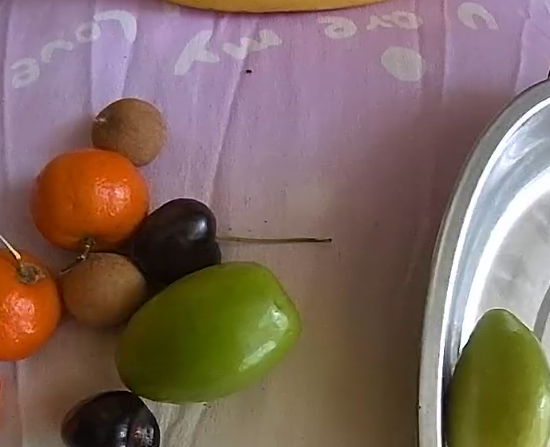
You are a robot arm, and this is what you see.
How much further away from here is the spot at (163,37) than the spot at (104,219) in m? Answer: 0.051
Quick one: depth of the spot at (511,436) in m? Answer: 0.122
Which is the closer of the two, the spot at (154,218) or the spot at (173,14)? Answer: spot at (154,218)
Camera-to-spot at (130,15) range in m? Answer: 0.189
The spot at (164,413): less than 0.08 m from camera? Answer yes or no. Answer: No.
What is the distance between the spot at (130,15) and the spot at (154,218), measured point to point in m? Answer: 0.099
